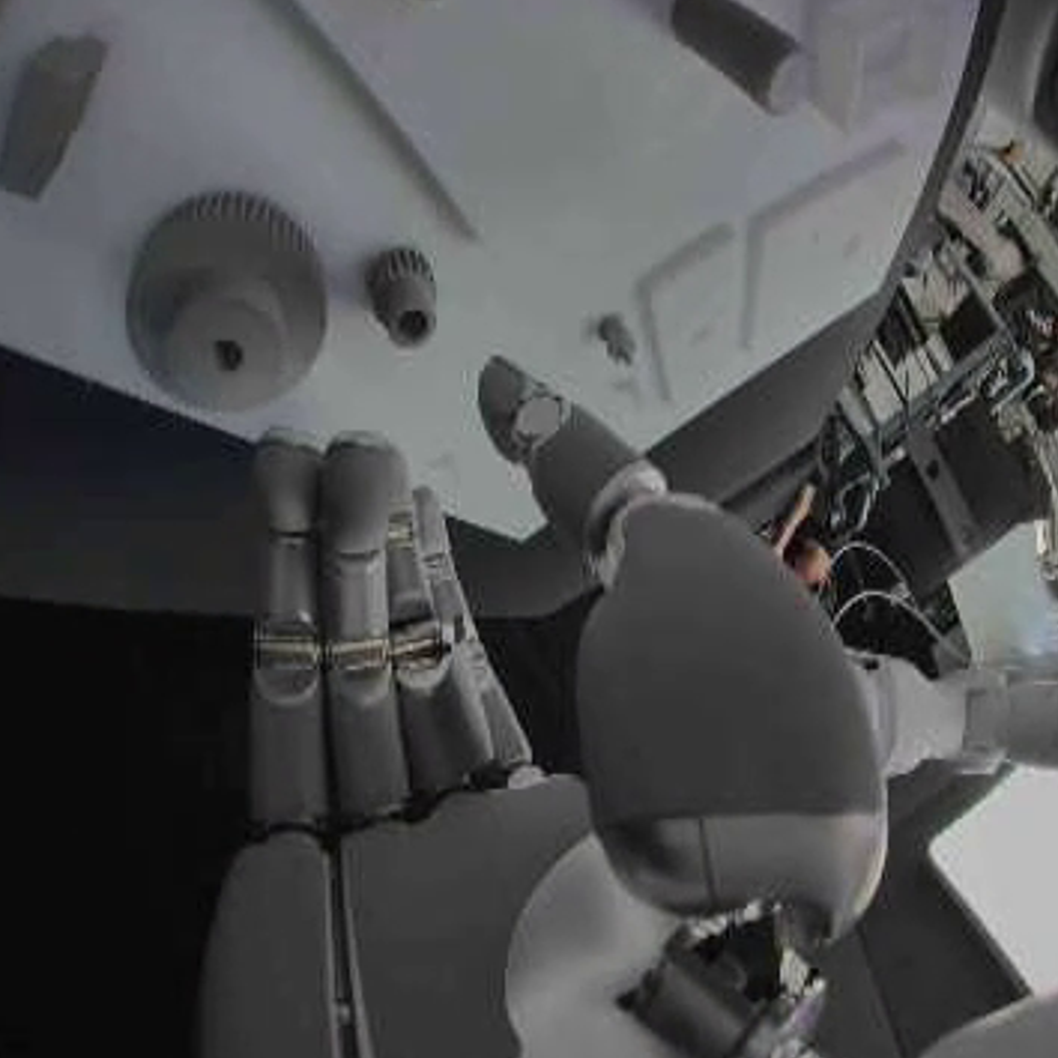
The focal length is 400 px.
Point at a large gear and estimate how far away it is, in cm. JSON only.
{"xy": [222, 294], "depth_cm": 7.2}
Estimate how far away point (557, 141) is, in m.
0.092
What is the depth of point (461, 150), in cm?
8.3
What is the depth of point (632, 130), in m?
0.097
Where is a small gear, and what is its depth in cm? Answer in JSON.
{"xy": [401, 288], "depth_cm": 10.4}
